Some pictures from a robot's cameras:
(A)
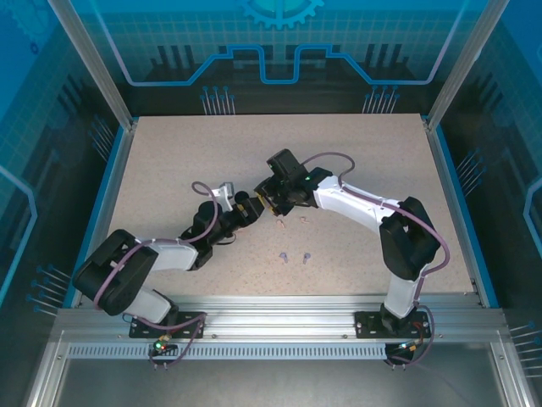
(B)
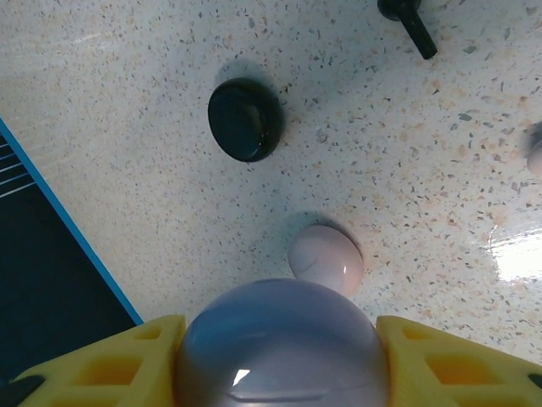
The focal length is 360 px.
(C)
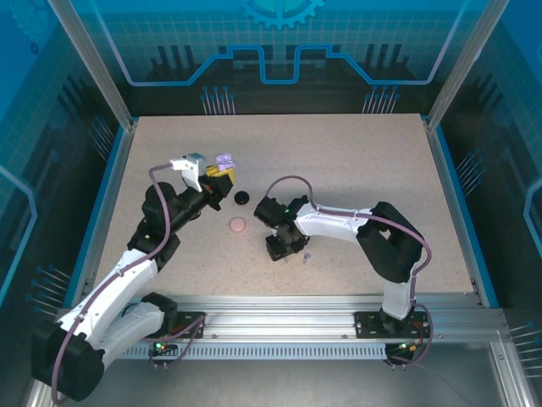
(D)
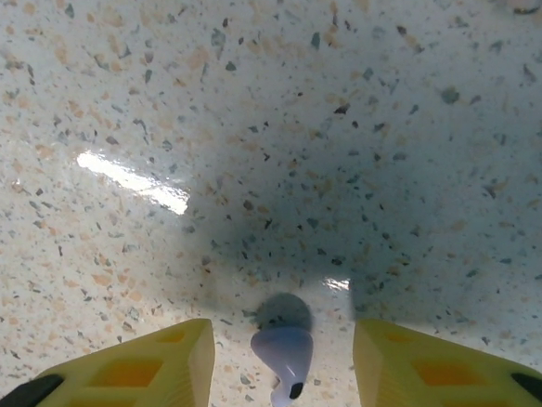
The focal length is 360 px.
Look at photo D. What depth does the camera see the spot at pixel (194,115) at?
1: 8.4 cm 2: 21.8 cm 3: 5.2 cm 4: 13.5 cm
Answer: 1
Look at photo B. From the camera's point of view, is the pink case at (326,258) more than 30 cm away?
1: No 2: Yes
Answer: 1
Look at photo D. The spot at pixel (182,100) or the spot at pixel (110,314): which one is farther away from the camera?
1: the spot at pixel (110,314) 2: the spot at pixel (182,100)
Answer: 1
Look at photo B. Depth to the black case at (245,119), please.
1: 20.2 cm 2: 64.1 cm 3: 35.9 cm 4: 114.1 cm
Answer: 1
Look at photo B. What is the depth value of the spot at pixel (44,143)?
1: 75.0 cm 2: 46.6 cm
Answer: 2
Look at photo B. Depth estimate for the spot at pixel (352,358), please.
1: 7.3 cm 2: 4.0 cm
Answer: 1
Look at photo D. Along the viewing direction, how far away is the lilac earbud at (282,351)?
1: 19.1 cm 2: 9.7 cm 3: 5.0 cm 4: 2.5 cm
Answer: 2
